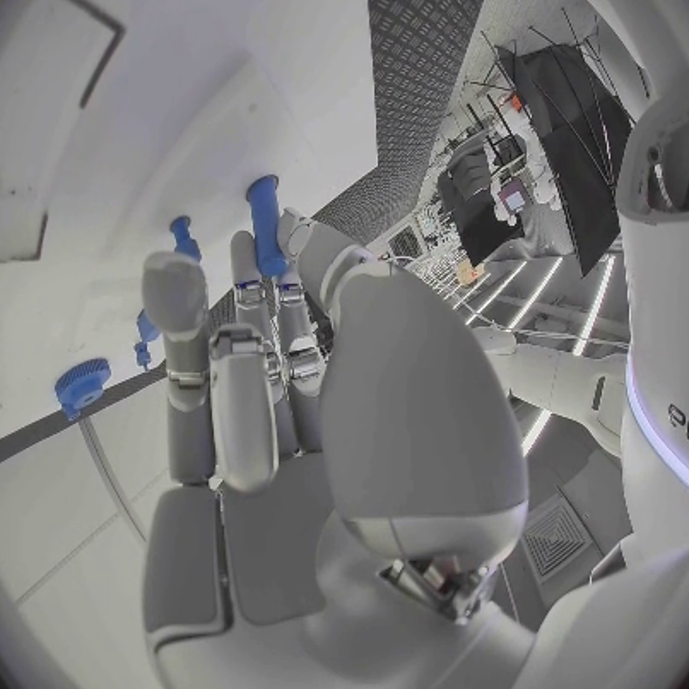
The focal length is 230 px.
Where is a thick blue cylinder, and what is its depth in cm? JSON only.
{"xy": [262, 195], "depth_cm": 11.9}
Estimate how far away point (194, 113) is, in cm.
6.0
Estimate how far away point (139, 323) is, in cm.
14.0
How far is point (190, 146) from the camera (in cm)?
7.1
